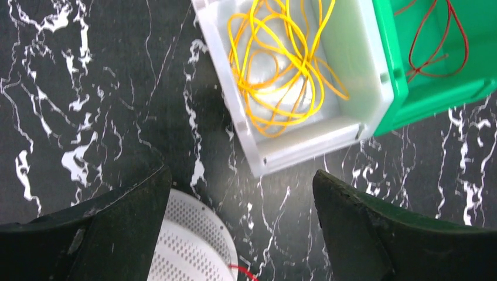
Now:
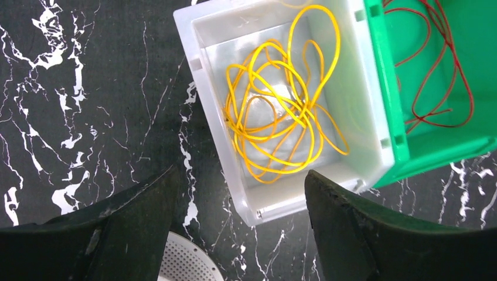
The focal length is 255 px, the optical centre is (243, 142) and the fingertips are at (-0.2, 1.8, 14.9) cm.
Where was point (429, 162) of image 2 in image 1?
[428, 106]
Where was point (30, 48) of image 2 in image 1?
[36, 10]
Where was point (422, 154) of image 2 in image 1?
[421, 98]
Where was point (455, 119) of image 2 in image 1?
[450, 67]
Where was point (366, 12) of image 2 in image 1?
out of view
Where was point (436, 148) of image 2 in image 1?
[434, 92]
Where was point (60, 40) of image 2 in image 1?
[65, 2]
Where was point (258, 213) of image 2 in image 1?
[264, 161]
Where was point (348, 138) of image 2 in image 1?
[348, 87]
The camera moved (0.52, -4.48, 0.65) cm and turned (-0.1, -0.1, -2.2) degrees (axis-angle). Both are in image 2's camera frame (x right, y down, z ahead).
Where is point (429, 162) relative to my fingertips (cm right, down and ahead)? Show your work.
In image 1: (428, 106)
Lens distortion: small
Corrected for the turn = (428, 106) rotated by (0.1, 0.1, 2.2) degrees = (430, 113)
Shift in y = 113 - 162 = -49 px
Pixels from centre = 113 - 142 = -29 px
Depth = (focal length · move down - pixels from centre · move ahead) / shift = (255 · (-4.48) - (-29) · 0.65) / (-49) = (-1142.4 - (-18.85)) / (-49) = -1123.55 / (-49) = 22.9 cm
Right of the camera ≈ 16.9 cm
Down from the camera ≈ 1.8 cm
From the fingertips = (right, down, depth) - fingertips = (16.9, 1.8, 22.9) - (-0.2, 1.8, 14.9) = (17.1, 0.0, 8.0) cm
If I closed now, would that point be between the fingertips? no
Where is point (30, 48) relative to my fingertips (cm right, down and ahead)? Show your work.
In image 1: (36, 10)
Lens distortion: small
Corrected for the turn = (36, 10) rotated by (0.1, 0.1, 2.2) degrees = (42, 2)
Shift in y = 2 - 48 = -46 px
Pixels from centre = 2 - 142 = -140 px
Depth = (focal length · move down - pixels from centre · move ahead) / shift = (255 · (-4.48) - (-140) · 0.65) / (-46) = (-1142.4 - (-91)) / (-46) = -1051.4 / (-46) = 22.9 cm
Right of the camera ≈ -19.6 cm
Down from the camera ≈ -8.6 cm
From the fingertips = (right, down, depth) - fingertips = (-19.6, -8.6, 22.9) - (-0.2, 1.8, 14.9) = (-19.4, -10.4, 8.0) cm
If I closed now, would that point be between the fingertips? no
